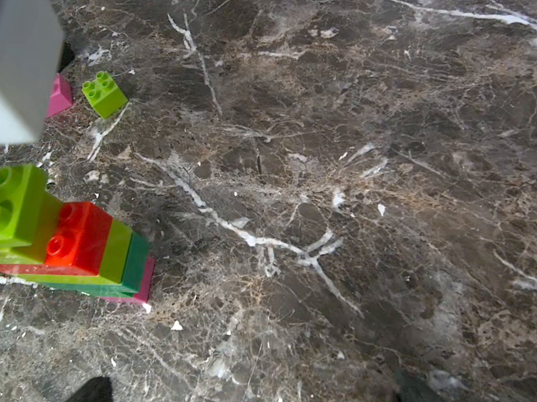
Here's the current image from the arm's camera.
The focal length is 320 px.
In a depth map where nearer surfaces are rendered brighter, which of the lime lego brick at (x=102, y=91) or the long lime brick at (x=121, y=234) would appear darker?
the lime lego brick
Should a stitched panorama frame go on the right or left edge to reveal more space on the long lime brick at (x=121, y=234)'s side of the gripper?
left
If a loop walks image rows from top to bottom, which of the long lime brick at (x=121, y=234) or the lime lego brick at (x=102, y=91) does it hit first?
the lime lego brick
Taking x to grow rightward, would the offset dx = x_centre - x_object for the long lime brick at (x=121, y=234) be negative or positive?
positive
If the lime lego brick at (x=102, y=91) were pushed to the right in the image, would it end up nearer the photo's centre?
yes
